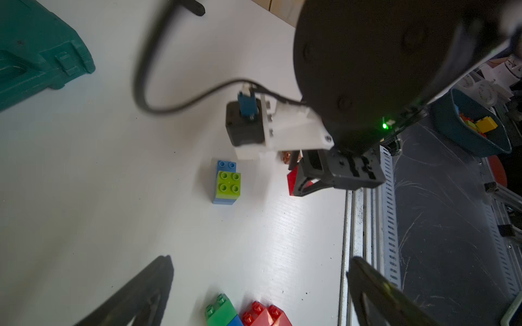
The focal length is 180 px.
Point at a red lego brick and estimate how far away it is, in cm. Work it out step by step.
Location: (261, 316)
Edge pixels: (243, 313), (269, 313)
Apparent size = 269 − 243 = 26 px
Physical size ≈ 3.4 cm
Depth = focal length × physical size / apparent size = 180 × 3.4 / 26 = 23.5 cm
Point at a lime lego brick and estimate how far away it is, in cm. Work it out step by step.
Location: (229, 180)
Edge pixels: (216, 184), (240, 186)
Apparent size = √((240 − 216)² + (186 − 184)²) = 24 px
Physical size ≈ 3.5 cm
Depth = focal length × physical size / apparent size = 180 × 3.5 / 24 = 26.2 cm
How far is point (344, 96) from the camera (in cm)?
8.0
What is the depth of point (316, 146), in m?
0.166
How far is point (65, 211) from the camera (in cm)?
22.5
